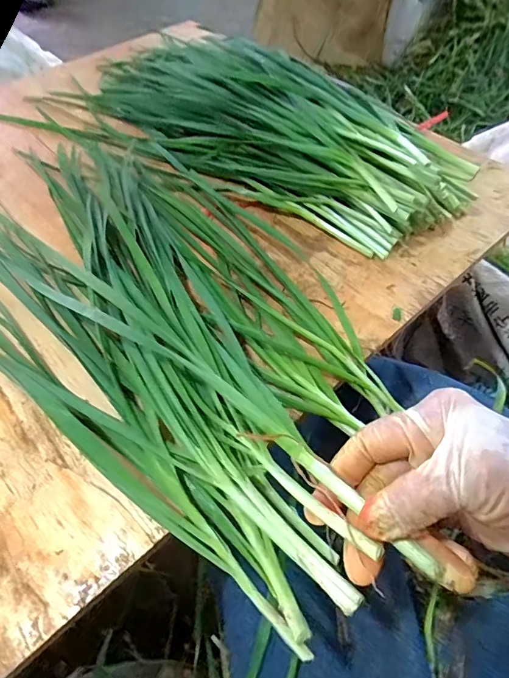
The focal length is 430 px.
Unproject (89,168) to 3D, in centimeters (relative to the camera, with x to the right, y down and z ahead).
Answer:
(-17.4, -18.0, 45.4)

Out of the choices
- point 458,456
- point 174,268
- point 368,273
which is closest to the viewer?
point 458,456

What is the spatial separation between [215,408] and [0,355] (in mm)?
177

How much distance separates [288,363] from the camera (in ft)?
1.010

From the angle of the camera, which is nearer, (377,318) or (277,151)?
(377,318)

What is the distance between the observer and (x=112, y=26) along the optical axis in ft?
5.672

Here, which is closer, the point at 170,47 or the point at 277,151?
the point at 277,151

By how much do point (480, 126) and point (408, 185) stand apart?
116.3 centimetres

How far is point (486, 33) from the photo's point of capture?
4.038ft

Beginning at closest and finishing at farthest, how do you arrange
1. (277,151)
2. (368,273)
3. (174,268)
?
(174,268) → (368,273) → (277,151)

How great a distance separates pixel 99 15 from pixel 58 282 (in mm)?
2001

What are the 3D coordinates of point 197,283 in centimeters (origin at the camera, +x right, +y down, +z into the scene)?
(-4.4, -4.3, 33.3)

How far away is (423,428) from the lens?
0.655 ft

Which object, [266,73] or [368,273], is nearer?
[368,273]

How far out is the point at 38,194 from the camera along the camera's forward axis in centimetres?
43.0

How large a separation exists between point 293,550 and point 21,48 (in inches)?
37.76

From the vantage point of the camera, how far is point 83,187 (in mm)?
423

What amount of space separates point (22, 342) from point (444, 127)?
1398mm

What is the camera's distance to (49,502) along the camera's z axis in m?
0.261

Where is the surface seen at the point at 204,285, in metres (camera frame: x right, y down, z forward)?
(-0.039, -0.041, 0.335)

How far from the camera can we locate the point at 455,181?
39.0cm

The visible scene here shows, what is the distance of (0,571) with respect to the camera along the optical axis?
0.239m

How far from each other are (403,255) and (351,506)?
254 mm
